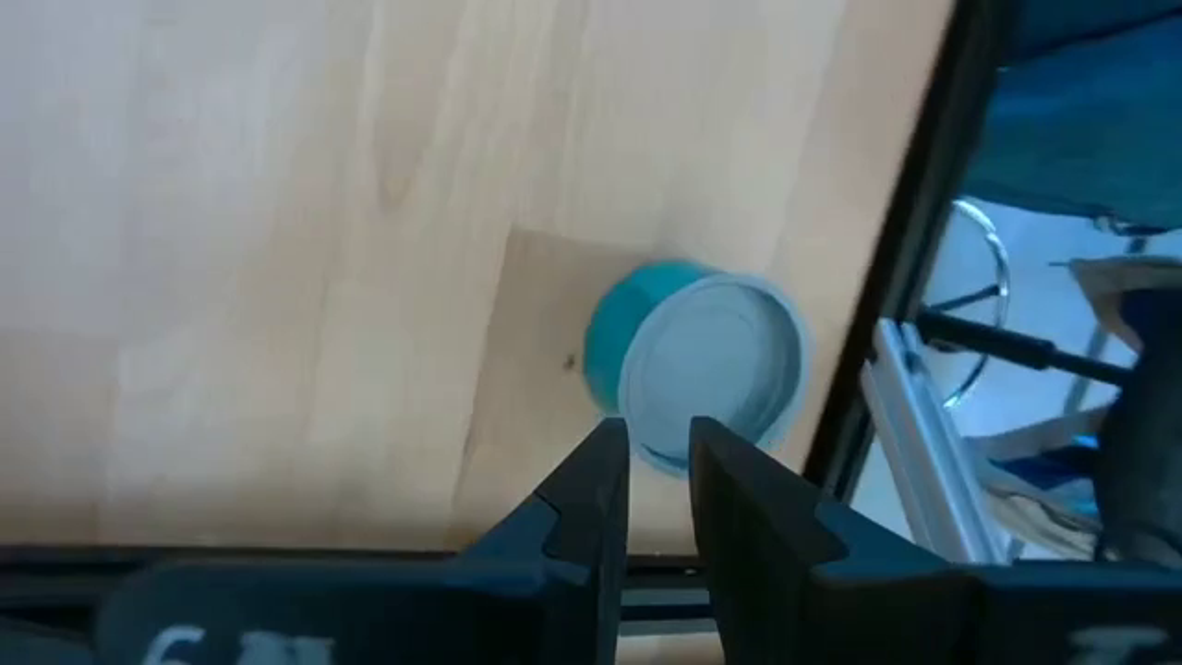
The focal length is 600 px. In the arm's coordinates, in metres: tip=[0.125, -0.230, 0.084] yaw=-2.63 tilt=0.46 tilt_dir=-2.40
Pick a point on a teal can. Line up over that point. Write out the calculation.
Teal can: at (695, 344)
Going straight down, the gripper lands at: (507, 337)
Offset right in the image ≈ 0.046 m
Offset up in the image ≈ 0.000 m
Image right, in the arm's axes = (cos(yaw), sin(yaw)) = (cos(-2.63), sin(-2.63)) = (-0.872, -0.490)
Image up, in the arm's axes = (-sin(yaw), cos(yaw)) = (0.490, -0.872)
Move = offset right · image right + offset up · image up = 0.046 · (-0.872, -0.490) + 0.000 · (0.490, -0.872) = (-0.040, -0.023) m
New position = tip + move = (0.125, -0.230) + (-0.040, -0.023) = (0.085, -0.253) m
Distance to move = √((-0.040)² + (-0.023)²) = 0.046 m
Already lined up (within 0.02 m)? 0.046 ≥ 0.02, so no
